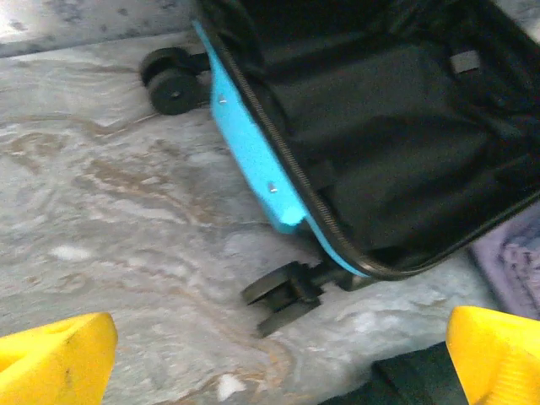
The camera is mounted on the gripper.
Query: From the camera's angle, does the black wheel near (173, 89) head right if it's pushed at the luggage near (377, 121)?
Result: Yes.
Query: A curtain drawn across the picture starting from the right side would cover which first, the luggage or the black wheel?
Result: The luggage.
